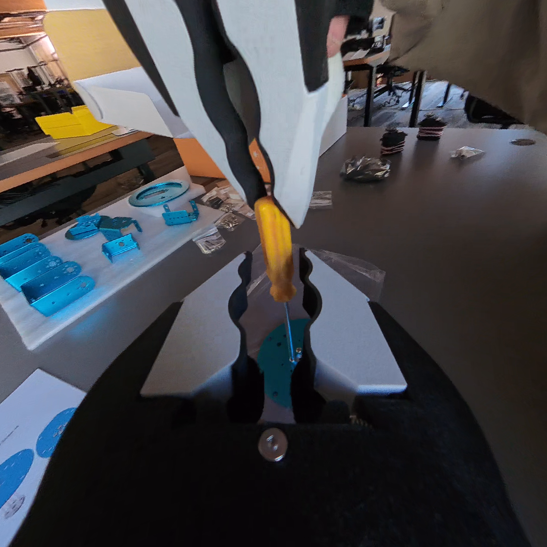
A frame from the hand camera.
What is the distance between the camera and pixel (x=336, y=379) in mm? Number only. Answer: 66
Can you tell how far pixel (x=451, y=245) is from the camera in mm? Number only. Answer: 289
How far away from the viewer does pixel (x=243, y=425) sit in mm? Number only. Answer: 53
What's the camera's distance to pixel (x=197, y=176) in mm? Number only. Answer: 595
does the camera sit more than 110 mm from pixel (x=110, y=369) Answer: No.
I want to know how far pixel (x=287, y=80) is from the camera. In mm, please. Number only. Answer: 79
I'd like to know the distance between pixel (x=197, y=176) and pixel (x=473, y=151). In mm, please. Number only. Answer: 578
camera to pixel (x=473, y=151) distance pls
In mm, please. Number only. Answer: 448
